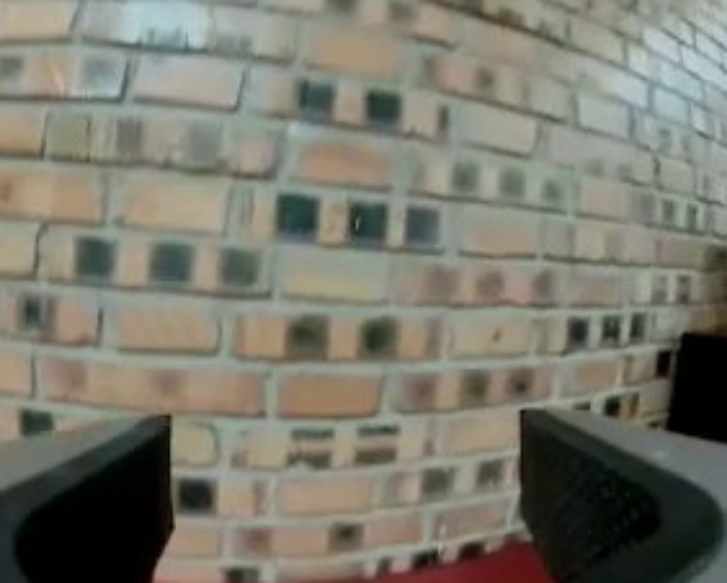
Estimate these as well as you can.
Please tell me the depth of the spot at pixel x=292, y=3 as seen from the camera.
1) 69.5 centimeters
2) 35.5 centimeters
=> 2
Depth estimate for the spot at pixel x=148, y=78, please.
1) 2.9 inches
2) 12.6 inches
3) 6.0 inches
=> 2
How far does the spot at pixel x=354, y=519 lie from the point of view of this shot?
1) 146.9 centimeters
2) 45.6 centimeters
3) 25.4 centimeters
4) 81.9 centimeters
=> 2
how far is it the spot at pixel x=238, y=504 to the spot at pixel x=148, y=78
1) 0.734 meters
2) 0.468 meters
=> 2
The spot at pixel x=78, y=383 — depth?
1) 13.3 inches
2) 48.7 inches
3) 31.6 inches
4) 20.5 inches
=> 1
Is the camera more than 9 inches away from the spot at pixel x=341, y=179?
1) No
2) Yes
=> 2
